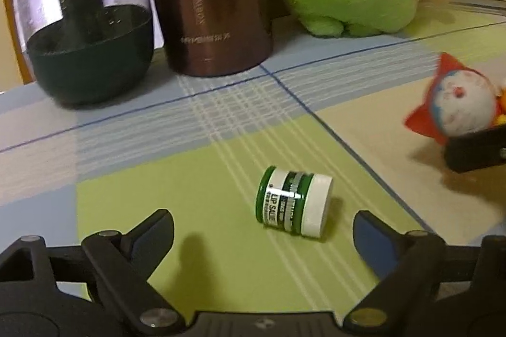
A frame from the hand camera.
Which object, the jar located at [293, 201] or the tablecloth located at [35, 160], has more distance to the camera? the tablecloth
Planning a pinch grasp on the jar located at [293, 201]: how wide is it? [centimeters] 3.4 centimeters
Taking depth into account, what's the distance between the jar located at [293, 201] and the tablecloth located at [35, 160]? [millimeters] 199 millimeters
